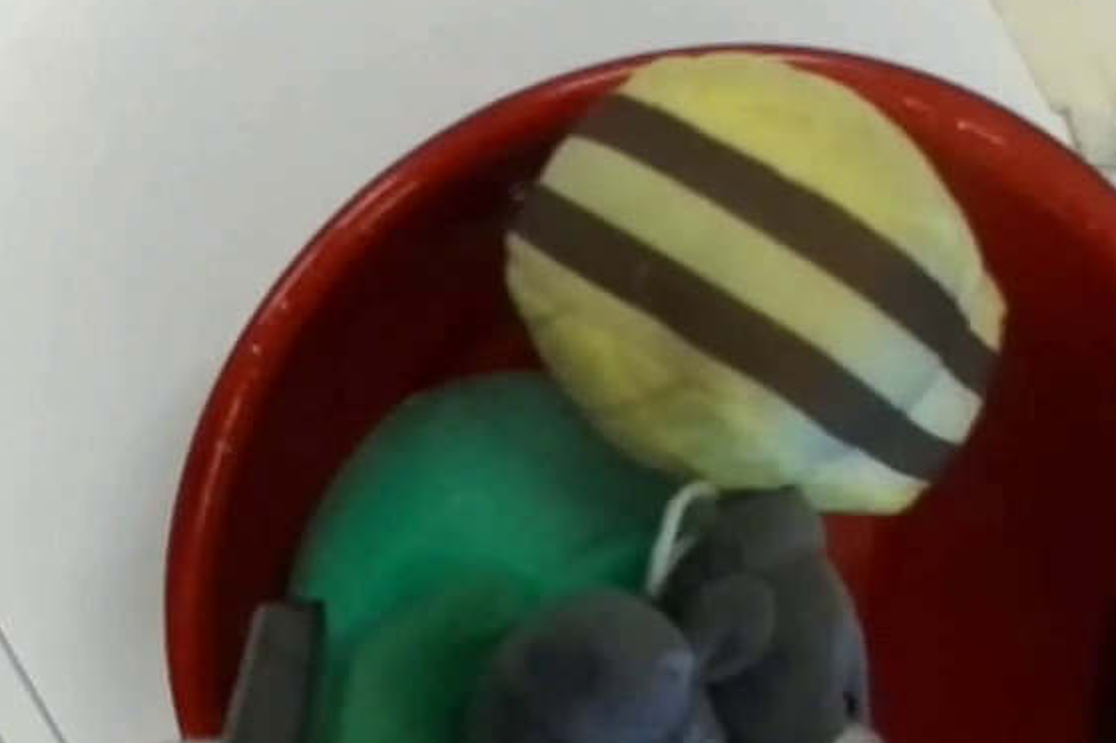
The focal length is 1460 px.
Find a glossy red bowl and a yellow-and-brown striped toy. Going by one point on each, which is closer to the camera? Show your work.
Glossy red bowl: pixel (1093, 496), depth ≈ 22.8 cm
Yellow-and-brown striped toy: pixel (756, 297), depth ≈ 15.6 cm
Comparison: 15.6 < 22.8
Closer: yellow-and-brown striped toy
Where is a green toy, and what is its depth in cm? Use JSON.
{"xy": [491, 512], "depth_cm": 19.9}
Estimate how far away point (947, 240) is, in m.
0.169
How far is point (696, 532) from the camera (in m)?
0.185
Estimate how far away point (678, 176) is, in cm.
16.0
